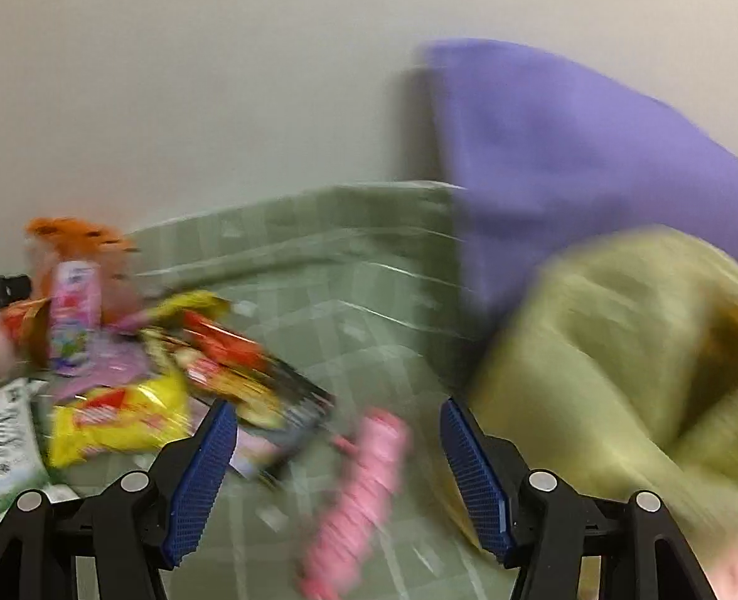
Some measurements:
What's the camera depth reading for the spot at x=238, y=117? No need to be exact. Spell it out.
Thirty-two centimetres.
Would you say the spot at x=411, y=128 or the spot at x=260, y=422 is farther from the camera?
The spot at x=411, y=128.
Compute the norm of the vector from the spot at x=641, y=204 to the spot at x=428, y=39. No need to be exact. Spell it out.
Twenty-five centimetres.
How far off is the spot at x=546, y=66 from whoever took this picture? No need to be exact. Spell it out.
Twenty-nine centimetres.
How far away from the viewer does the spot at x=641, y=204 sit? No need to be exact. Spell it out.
Twenty-nine centimetres.
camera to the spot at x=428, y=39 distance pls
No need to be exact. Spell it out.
Thirty-one centimetres.
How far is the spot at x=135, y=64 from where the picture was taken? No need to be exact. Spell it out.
Twenty-seven centimetres.
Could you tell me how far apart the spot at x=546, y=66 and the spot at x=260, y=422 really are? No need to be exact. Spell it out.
Forty centimetres.
